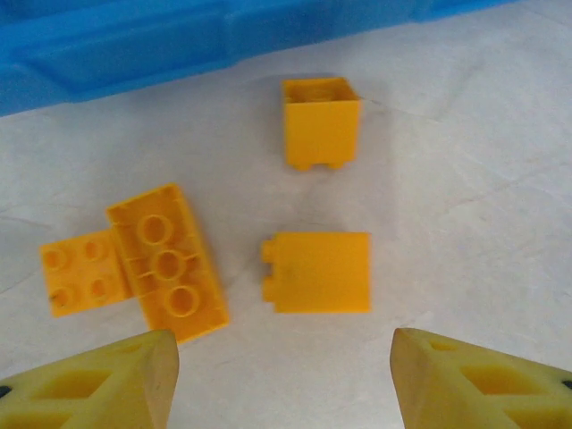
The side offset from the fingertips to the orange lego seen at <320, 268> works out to 1.5 cm to the right.
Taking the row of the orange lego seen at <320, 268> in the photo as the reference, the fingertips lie below it.
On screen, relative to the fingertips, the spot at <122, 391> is lower.
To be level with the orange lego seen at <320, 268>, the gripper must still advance 4.7 cm.
